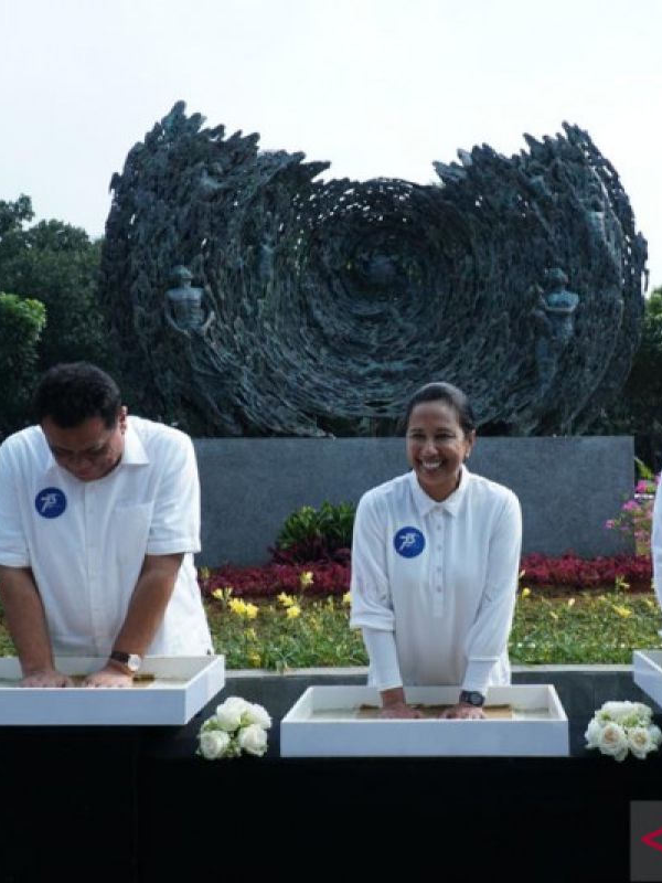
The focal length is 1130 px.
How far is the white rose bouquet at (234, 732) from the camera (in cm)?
257.2
